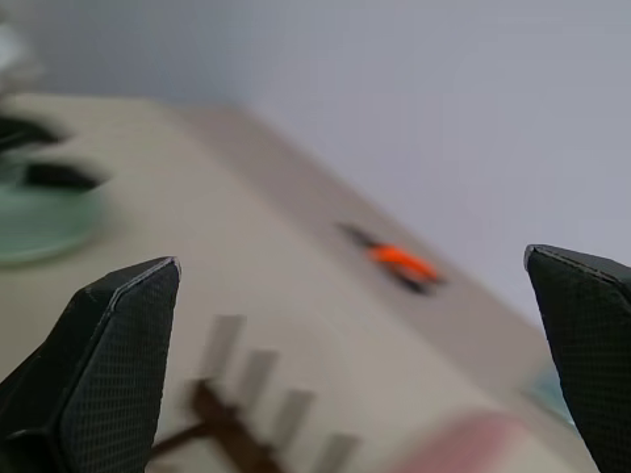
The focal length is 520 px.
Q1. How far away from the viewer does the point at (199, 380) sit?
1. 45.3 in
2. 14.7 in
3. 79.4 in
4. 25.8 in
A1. 2

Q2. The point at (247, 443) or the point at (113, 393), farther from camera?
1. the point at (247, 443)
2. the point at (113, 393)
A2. 1

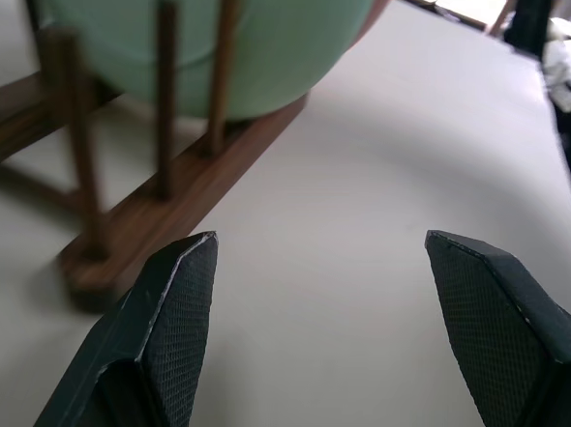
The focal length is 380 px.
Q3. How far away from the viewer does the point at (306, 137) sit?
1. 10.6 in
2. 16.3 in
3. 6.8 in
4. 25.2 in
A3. 1

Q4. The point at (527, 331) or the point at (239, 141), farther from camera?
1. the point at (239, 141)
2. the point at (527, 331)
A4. 1

